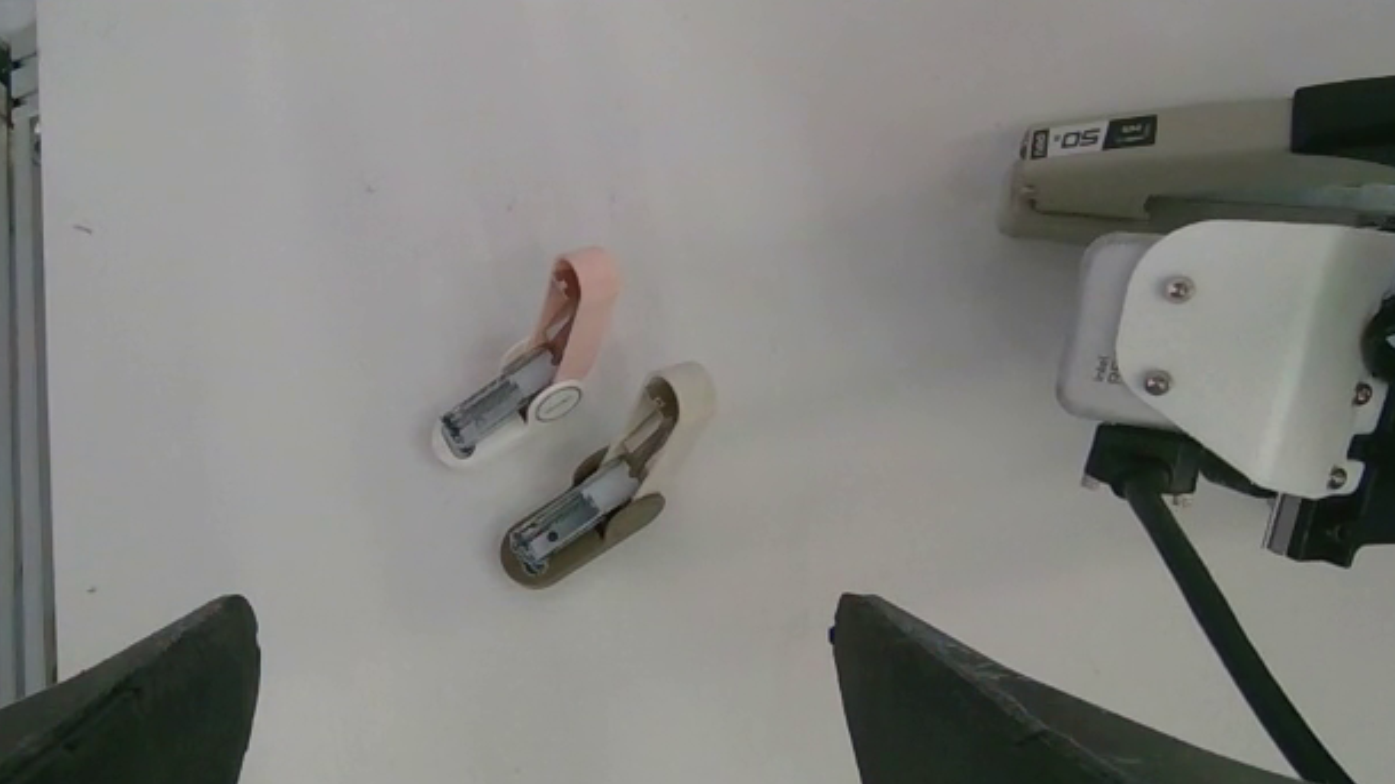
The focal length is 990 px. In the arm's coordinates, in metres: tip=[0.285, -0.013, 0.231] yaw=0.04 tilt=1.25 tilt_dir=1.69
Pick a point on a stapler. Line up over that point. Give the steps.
Stapler: at (609, 506)
Going straight down, the gripper lands at: (698, 764)
Gap right in the picture ≈ -0.025 m
Gap up in the picture ≈ 0.092 m
Picture right, in the arm's axes = (cos(yaw), sin(yaw)) = (cos(0.04), sin(0.04)) = (0.999, 0.040)
Picture up, in the arm's axes = (-sin(yaw), cos(yaw)) = (-0.040, 0.999)
Move = gap right × picture right + gap up × picture up = -0.025 × (0.999, 0.040) + 0.092 × (-0.040, 0.999) = (-0.029, 0.091) m
New position = tip + move = (0.285, -0.013) + (-0.029, 0.091) = (0.256, 0.078) m
Length of the move = √((-0.029)² + 0.091²) = 0.096 m
Lined up to begin with (within 0.02 m)? 0.096 ≥ 0.02, so no
